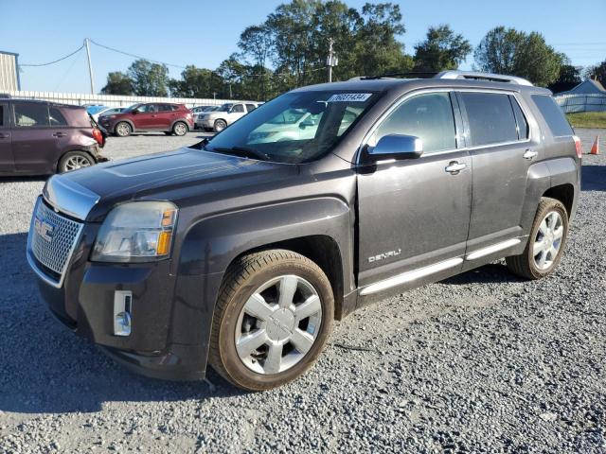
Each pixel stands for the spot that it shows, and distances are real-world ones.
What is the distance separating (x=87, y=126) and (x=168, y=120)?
13573 millimetres

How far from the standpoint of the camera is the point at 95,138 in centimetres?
995

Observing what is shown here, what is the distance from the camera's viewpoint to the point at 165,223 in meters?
2.39

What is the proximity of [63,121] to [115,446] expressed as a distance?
8979mm

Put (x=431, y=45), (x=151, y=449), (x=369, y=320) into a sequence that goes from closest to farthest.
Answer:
(x=151, y=449), (x=369, y=320), (x=431, y=45)

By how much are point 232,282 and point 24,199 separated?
6.84 meters

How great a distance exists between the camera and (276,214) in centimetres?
262

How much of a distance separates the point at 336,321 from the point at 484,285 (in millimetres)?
1794

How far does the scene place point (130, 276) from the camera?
2346 mm

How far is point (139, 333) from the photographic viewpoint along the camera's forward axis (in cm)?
240

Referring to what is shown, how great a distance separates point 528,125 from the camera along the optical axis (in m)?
4.25

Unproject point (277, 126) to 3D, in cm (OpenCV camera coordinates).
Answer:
(-19, -78, 370)

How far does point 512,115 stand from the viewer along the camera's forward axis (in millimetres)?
4176

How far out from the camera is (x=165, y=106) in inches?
910

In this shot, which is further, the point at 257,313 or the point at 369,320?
the point at 369,320

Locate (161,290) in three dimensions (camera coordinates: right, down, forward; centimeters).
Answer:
(-70, 32, 237)

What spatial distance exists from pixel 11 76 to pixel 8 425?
4952 centimetres

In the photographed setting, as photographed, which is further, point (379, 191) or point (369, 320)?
point (369, 320)

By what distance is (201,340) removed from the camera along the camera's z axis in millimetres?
2479

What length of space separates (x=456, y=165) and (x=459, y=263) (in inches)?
30.6

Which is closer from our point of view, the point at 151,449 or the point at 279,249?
the point at 151,449

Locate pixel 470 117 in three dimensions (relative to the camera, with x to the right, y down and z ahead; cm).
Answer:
(132, -87, 377)

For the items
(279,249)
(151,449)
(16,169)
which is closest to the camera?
(151,449)
